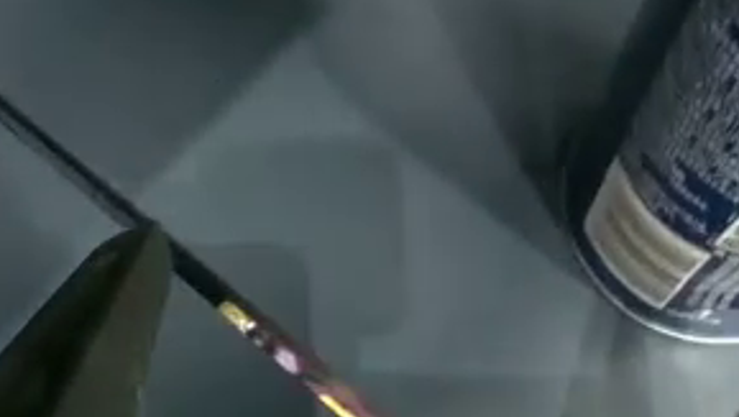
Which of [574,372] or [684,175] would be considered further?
[574,372]

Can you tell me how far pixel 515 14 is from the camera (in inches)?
8.39

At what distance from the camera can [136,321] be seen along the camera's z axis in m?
0.112

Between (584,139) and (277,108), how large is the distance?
2.88 inches

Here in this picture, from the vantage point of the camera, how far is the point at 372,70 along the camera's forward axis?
210 millimetres

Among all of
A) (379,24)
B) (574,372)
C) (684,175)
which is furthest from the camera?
(379,24)

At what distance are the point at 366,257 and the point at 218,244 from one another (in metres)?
0.034

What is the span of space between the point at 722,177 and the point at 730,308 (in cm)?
4.1

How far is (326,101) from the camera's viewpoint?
8.16 inches

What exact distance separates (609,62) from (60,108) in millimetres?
133

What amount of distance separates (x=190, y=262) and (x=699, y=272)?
110 mm

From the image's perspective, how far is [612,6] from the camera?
0.696 feet

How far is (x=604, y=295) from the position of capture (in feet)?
0.596

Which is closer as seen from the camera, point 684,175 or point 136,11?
point 684,175

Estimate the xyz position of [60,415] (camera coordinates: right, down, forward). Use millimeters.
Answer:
(-32, 22, 88)

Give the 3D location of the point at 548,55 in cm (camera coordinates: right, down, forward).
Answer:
(4.4, -3.7, 20.8)

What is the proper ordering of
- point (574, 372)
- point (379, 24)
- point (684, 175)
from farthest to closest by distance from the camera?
1. point (379, 24)
2. point (574, 372)
3. point (684, 175)

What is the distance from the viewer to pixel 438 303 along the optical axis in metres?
0.185

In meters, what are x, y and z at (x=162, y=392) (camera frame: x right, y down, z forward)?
(-0.044, 0.040, 0.183)

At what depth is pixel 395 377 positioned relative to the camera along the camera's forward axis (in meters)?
0.179

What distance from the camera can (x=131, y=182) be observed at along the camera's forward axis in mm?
203

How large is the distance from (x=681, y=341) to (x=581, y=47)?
7.7cm

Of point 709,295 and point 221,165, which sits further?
point 221,165
